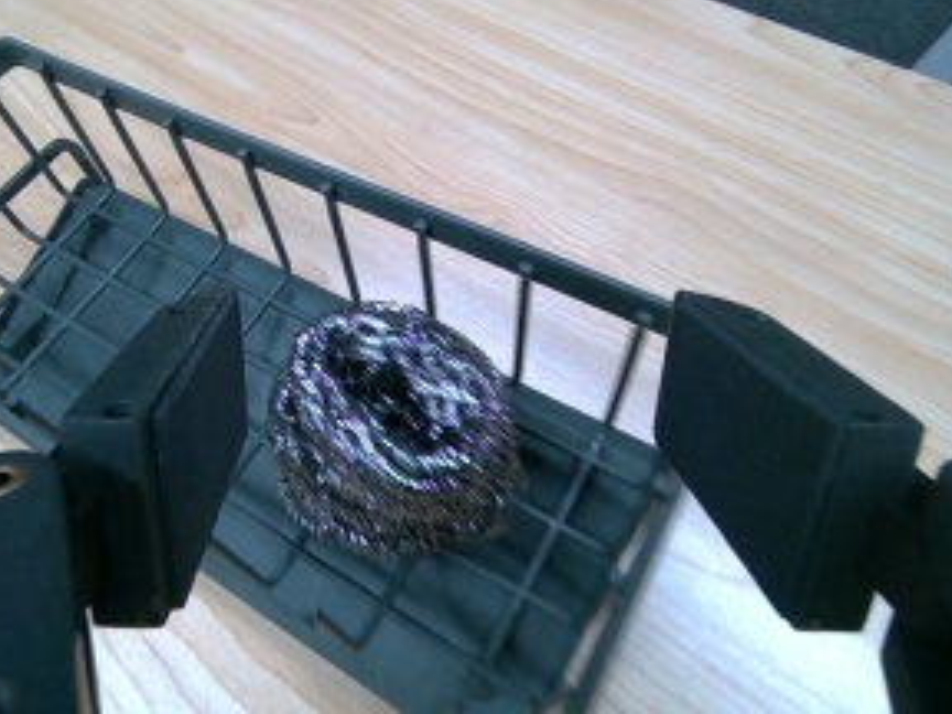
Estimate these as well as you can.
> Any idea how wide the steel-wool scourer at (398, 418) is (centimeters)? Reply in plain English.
Around 5cm across.
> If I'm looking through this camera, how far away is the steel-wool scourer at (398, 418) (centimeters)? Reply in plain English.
Its depth is about 14cm.
